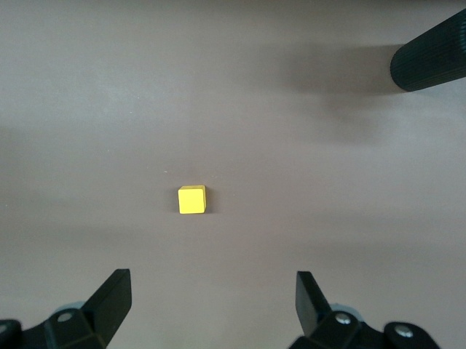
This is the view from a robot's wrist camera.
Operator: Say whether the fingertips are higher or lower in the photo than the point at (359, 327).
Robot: The fingertips are higher in the photo.
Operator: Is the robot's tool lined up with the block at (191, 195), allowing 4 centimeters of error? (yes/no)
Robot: no
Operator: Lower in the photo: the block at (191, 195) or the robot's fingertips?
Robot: The robot's fingertips are lower in the photo.
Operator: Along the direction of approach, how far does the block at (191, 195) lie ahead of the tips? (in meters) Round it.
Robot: About 0.39 meters, forward only.
